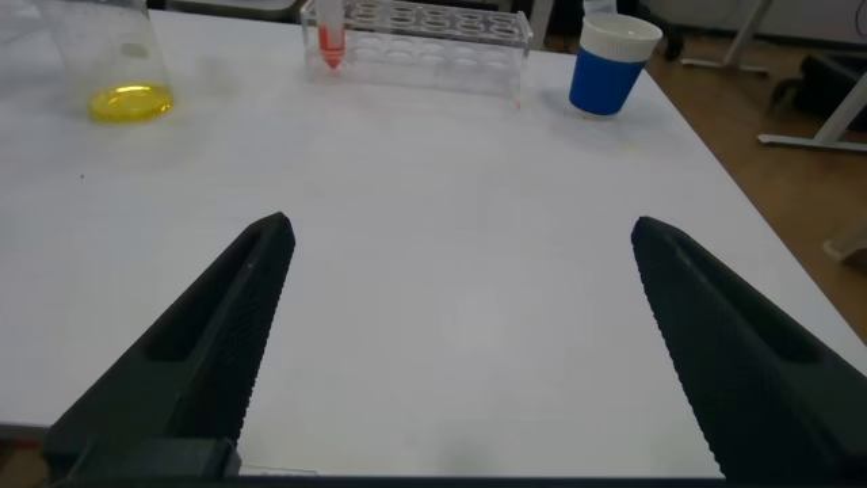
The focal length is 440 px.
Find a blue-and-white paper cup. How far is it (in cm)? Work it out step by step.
Location: (621, 38)
Endpoints: (577, 59), (640, 71)
Size in the image = sqrt((640 - 577)^2 + (71 - 59)^2) = 64 px
True size: about 6.3 cm
Depth = focal length * true size / size in the image = 440 * 6.3 / 64 = 43.3 cm
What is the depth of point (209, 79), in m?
0.476
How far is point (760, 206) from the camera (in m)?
1.672
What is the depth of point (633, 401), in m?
0.249
